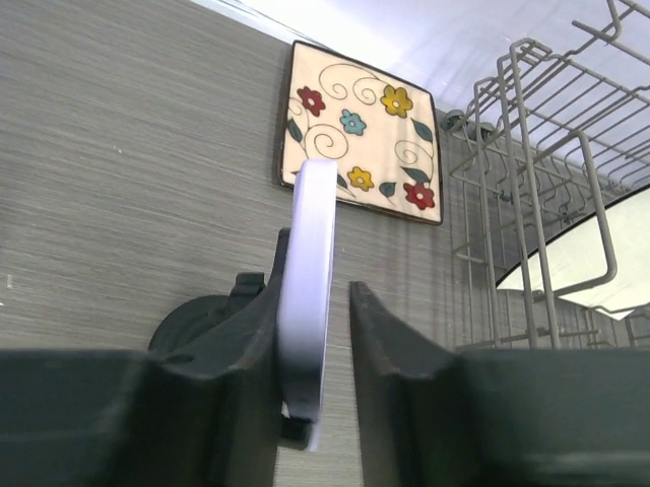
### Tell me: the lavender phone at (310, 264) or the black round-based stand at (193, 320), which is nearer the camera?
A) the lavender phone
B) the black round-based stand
A)

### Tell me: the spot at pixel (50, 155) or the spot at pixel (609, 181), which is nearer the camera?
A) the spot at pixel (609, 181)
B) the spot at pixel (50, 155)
B)

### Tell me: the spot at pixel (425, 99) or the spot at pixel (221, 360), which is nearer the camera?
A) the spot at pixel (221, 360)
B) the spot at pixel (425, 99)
A)

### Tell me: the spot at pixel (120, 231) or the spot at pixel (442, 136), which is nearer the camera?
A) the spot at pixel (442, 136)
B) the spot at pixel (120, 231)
B)

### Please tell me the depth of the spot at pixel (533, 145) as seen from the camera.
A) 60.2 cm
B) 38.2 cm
A)

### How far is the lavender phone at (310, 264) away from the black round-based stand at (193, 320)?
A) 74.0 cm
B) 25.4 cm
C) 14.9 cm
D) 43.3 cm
B)

